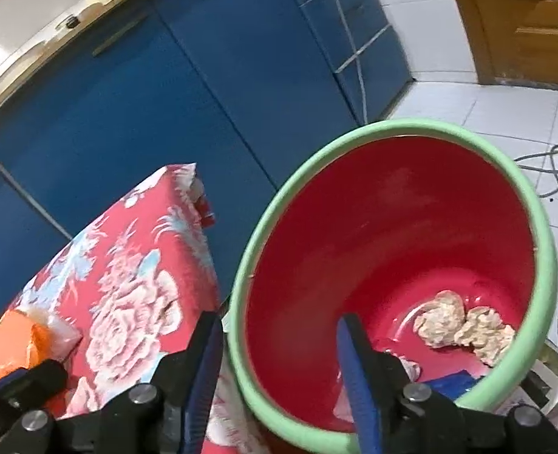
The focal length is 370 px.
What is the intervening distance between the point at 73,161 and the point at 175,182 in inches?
14.89

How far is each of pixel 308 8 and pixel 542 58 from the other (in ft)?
2.542

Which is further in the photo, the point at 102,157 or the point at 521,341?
the point at 102,157

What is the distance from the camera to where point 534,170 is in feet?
2.696

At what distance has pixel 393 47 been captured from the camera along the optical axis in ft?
4.025

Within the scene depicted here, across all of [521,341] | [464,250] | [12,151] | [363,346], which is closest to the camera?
[363,346]

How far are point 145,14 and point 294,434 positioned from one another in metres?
0.821

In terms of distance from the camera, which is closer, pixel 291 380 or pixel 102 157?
pixel 291 380

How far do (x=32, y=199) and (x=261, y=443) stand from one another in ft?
2.239

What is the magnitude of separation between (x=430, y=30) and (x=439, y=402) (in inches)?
54.58

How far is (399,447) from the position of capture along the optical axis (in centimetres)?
6.4

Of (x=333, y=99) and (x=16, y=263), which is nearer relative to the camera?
(x=16, y=263)

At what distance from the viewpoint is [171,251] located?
0.327 m

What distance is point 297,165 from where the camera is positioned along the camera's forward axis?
1.077 metres

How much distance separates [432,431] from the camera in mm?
63

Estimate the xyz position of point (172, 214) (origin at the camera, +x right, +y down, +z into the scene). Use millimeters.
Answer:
(-111, -13, 378)

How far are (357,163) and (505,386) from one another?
0.225 meters

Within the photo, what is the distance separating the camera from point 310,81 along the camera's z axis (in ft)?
3.383

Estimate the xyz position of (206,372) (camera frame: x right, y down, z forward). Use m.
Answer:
(-0.020, 0.040, 0.096)

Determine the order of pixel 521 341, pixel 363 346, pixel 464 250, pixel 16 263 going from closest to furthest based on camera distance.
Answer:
pixel 363 346
pixel 521 341
pixel 464 250
pixel 16 263

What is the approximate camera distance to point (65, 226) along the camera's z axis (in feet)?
2.287

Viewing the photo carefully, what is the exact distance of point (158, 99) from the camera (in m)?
0.764

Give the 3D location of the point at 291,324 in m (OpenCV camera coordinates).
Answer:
(0.012, 0.094, 0.351)
